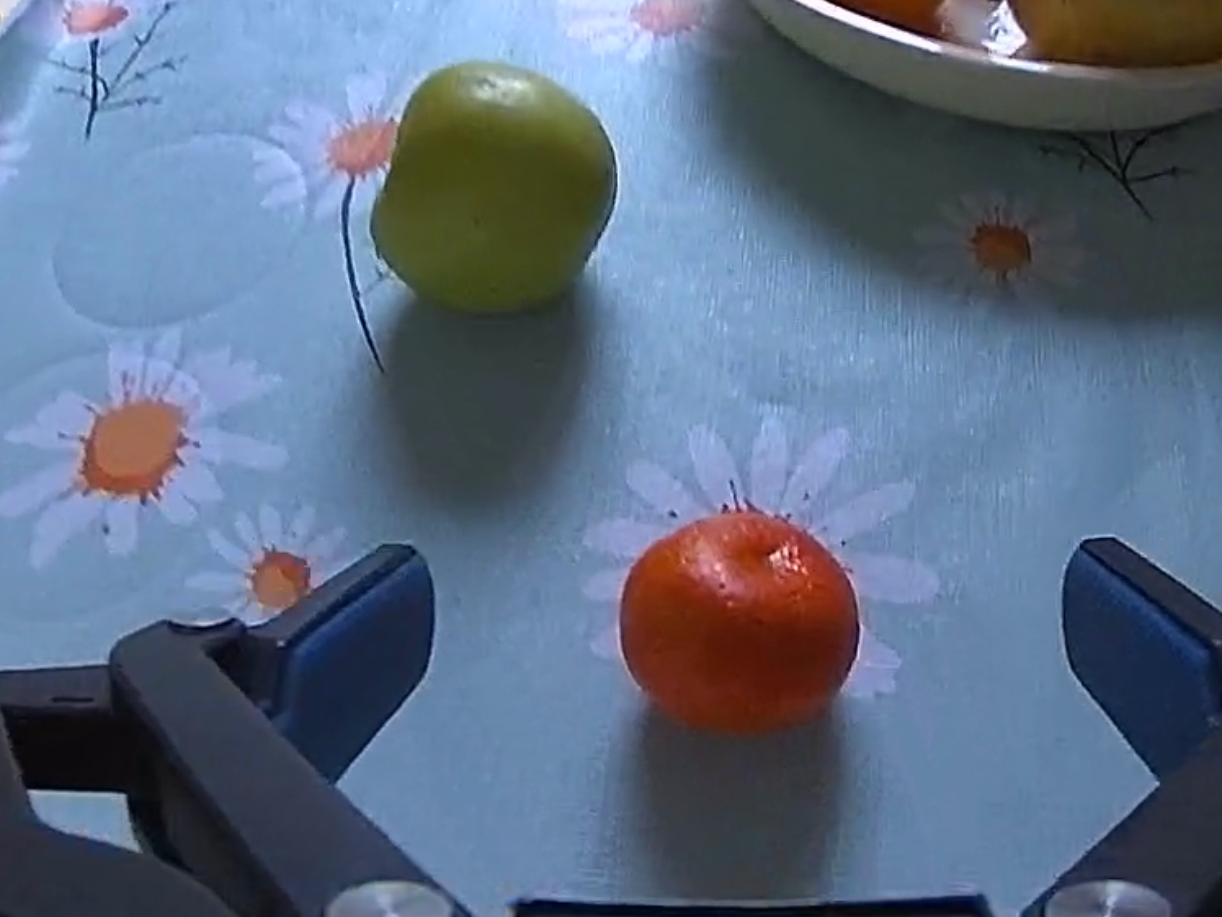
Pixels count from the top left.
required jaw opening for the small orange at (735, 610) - 3.8 centimetres.
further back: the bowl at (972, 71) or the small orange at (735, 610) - The bowl.
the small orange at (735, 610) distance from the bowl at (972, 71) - 14.6 centimetres.
